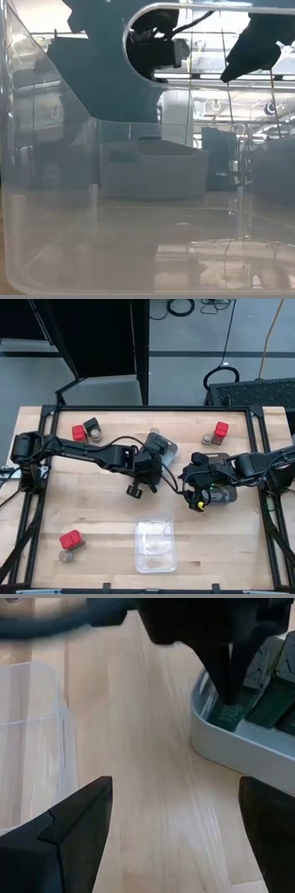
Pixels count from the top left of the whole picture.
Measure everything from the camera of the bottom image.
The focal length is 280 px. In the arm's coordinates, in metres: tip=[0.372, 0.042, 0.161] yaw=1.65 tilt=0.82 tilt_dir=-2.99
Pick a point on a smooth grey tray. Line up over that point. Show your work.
Smooth grey tray: pixel (278, 759)
Where the gripper would land: (176, 837)
Gap right in the image ≈ 0.081 m
Gap up in the image ≈ 0.050 m
Image right, in the arm's axes = (cos(yaw), sin(yaw)) = (cos(1.65), sin(1.65)) = (-0.079, 0.997)
Image up, in the arm's axes = (-sin(yaw), cos(yaw)) = (-0.997, -0.079)
Move = gap right × image right + gap up × image up = 0.081 × (-0.079, 0.997) + 0.050 × (-0.997, -0.079) = (-0.056, 0.077) m
Goal = tip + move = (0.372, 0.042) + (-0.056, 0.077) = (0.316, 0.119) m
Distance to move = √((-0.056)² + 0.077²) = 0.095 m
Lined up already (within 0.02 m)? 0.095 ≥ 0.02, so no
